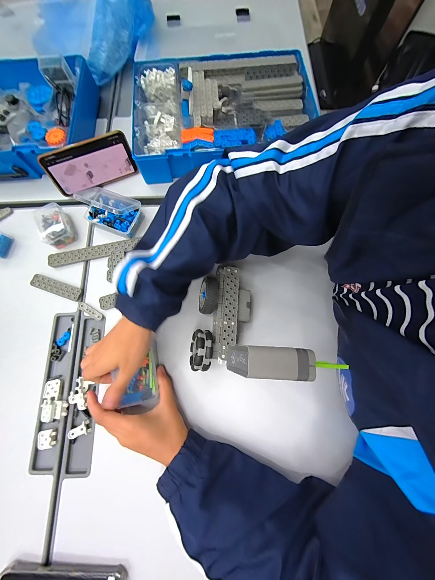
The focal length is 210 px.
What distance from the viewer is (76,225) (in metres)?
0.42

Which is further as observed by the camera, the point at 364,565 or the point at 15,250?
the point at 15,250

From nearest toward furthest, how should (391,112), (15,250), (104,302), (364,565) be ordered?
(391,112) → (364,565) → (104,302) → (15,250)

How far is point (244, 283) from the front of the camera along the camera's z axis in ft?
1.27

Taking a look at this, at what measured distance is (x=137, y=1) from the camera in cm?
49.2

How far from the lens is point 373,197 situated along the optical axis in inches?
6.28

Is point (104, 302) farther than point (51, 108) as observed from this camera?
No

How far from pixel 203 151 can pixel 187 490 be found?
52.2cm

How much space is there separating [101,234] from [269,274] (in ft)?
1.12

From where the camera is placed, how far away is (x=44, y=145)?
1.294 ft

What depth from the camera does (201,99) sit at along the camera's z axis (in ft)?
1.40

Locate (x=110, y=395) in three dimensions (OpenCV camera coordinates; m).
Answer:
(-0.143, 0.140, 0.277)

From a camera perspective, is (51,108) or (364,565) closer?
(364,565)

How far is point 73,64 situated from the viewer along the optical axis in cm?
44.9

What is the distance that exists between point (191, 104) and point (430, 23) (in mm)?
1364

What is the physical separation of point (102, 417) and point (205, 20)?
1.03 meters

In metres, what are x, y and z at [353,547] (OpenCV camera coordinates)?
(0.134, 0.254, 0.206)

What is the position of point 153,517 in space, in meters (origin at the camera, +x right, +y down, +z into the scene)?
(-0.114, 0.407, 0.372)

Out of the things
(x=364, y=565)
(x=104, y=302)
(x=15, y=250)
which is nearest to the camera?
(x=364, y=565)

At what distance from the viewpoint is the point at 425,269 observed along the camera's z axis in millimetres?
163

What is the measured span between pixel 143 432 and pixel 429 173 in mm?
378

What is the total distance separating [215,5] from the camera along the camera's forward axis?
604 mm

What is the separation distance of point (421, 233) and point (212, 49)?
2.735 feet
